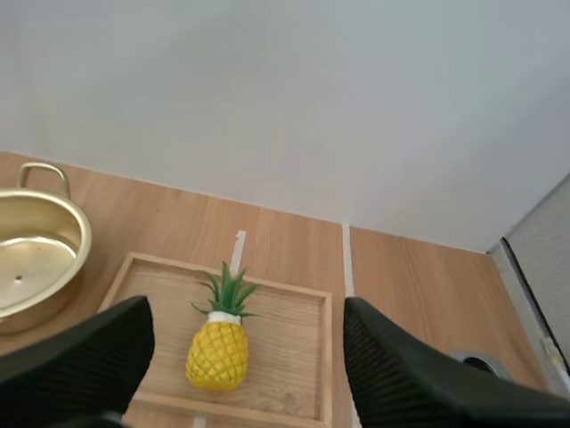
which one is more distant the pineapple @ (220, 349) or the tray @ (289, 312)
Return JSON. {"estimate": "tray"}
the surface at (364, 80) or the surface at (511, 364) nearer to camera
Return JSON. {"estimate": "surface at (364, 80)"}
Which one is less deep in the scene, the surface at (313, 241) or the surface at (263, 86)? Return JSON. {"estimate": "surface at (263, 86)"}
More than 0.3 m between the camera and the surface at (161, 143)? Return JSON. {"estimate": true}
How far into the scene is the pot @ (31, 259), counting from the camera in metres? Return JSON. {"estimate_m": 0.410}
